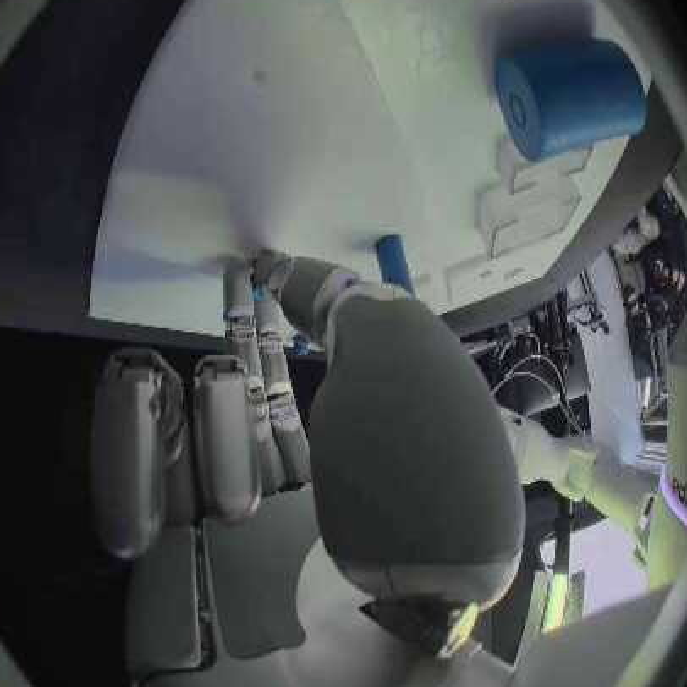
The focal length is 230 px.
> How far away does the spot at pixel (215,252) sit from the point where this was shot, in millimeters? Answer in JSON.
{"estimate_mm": 114}
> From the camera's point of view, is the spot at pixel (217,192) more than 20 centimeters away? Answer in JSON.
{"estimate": false}
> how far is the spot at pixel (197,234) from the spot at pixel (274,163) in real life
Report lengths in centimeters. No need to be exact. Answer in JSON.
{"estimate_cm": 5}
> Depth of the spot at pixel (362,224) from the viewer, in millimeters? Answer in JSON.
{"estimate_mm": 128}
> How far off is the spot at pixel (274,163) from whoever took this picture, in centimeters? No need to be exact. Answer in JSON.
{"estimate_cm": 8}
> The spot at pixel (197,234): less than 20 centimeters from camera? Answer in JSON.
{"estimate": true}
